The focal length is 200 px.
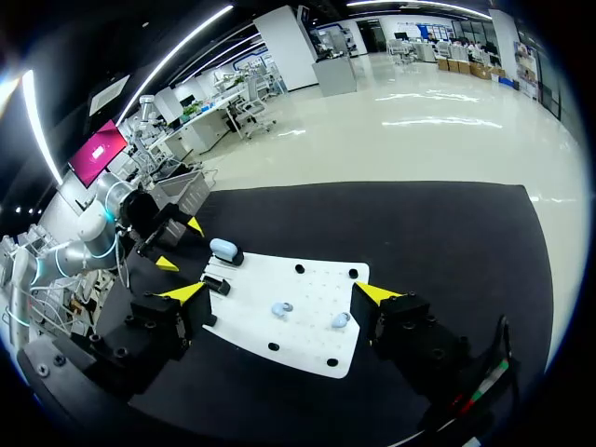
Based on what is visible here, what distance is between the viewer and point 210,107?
3412mm

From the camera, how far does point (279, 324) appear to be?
0.797 ft

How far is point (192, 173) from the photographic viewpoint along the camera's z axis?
0.561m

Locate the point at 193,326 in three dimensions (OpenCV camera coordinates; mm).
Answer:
(-44, 51, 75)

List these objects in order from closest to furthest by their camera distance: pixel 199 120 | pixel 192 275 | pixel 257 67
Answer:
pixel 192 275
pixel 199 120
pixel 257 67

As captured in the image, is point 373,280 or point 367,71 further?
point 367,71

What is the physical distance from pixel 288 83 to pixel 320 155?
12.009ft

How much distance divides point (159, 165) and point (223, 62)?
15.271ft

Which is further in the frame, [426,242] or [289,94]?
[289,94]

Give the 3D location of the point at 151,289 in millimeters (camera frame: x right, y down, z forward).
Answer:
(-346, 183, 393)

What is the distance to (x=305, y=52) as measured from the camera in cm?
347.7

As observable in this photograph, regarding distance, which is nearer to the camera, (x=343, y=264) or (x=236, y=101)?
(x=343, y=264)

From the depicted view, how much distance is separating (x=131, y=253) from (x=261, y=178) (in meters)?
1.710

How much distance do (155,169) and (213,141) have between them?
5.692 ft

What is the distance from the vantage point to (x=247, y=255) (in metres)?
0.349

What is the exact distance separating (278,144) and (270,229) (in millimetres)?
2407

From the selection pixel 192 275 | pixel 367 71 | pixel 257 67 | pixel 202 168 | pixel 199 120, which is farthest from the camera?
pixel 257 67

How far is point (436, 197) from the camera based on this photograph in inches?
10.73

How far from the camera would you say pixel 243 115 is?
3.039 m

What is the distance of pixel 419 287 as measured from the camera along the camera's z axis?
0.203 m

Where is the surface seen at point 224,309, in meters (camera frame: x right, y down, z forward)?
(-0.102, 0.151, 0.288)

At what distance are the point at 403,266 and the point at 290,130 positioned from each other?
2882 millimetres

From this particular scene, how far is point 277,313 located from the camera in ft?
0.830
